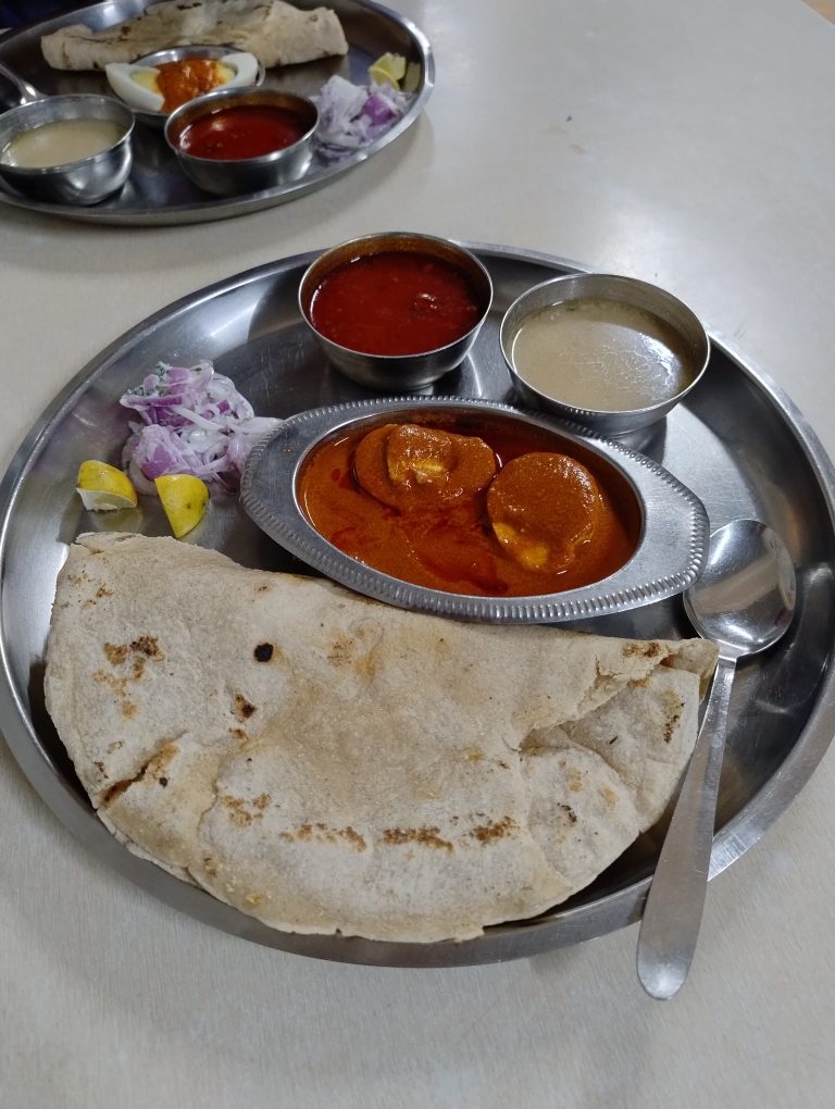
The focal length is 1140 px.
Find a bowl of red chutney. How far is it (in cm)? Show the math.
Position in the image: (396, 308)
Edges: (300, 310), (489, 306)
Size in the image = sqrt((489 - 300)^2 + (310 - 306)^2) = 189 px
Actual size ≈ 7.9 cm
Distance = focal length * actual size / size in the image = 1140 * 7.9 / 189 = 47.7 cm
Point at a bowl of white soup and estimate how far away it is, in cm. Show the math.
Position in the image: (603, 349)
Edges: (501, 336), (706, 363)
Size in the image = sqrt((706 - 501)^2 + (363 - 336)^2) = 207 px
Actual size ≈ 8.4 cm
Distance = focal length * actual size / size in the image = 1140 * 8.4 / 207 = 46.3 cm
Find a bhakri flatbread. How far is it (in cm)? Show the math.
Position in the image: (356, 743)
Edges: (46, 682), (667, 798)
Size in the image = sqrt((667 - 46)^2 + (798 - 682)^2) = 632 px
Actual size ≈ 19.6 cm
Distance = focal length * actual size / size in the image = 1140 * 19.6 / 632 = 35.4 cm
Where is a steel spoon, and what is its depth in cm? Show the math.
Position in the image: (737, 633)
Edges: (655, 996), (758, 523)
Size in the image = sqrt((758 - 655)^2 + (996 - 523)^2) = 484 px
Actual size ≈ 15.8 cm
Distance = focal length * actual size / size in the image = 1140 * 15.8 / 484 = 37.2 cm
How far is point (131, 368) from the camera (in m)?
0.48
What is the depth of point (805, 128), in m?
0.63
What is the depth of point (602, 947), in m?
0.34
